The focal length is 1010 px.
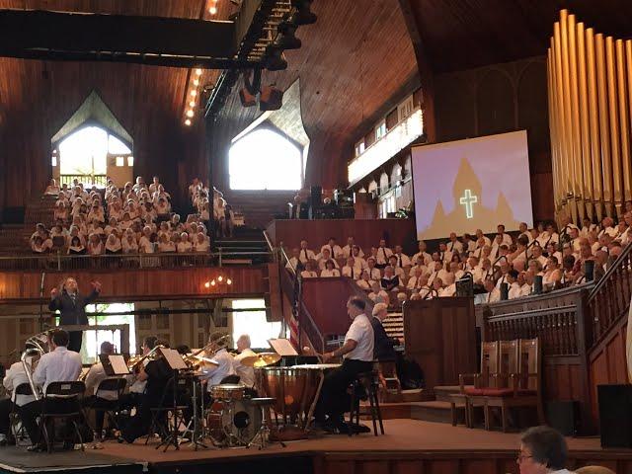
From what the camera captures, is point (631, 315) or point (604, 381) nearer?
point (631, 315)

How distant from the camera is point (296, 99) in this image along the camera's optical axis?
94.9 ft

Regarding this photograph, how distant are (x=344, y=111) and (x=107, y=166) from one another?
7.74m

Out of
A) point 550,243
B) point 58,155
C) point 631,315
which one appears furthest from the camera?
point 58,155

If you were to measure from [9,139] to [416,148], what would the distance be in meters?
13.2

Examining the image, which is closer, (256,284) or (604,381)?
(604,381)

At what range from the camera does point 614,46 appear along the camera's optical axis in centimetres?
1709

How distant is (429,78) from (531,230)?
5895 mm

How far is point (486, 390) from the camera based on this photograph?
10234mm

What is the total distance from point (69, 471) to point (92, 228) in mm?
14010

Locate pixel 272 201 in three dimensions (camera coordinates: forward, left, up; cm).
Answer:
(2981, 130, 103)

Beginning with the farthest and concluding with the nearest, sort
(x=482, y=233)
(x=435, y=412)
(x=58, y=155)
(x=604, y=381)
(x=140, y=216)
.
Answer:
1. (x=58, y=155)
2. (x=140, y=216)
3. (x=482, y=233)
4. (x=435, y=412)
5. (x=604, y=381)

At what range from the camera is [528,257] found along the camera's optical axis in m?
15.8

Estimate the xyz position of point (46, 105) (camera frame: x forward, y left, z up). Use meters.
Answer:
(28.92, 7.71, 3.78)

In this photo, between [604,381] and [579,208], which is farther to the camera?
[579,208]

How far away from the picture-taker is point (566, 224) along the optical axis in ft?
55.6

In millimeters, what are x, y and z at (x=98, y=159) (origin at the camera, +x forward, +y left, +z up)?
(31062, 6697, 2384)

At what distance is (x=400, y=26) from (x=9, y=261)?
32.1 ft

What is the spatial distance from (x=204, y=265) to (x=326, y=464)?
12711 millimetres

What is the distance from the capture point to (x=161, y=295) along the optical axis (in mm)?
20906

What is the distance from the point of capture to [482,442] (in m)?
9.00

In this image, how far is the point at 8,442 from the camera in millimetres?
11781

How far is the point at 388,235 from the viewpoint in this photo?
22531 millimetres
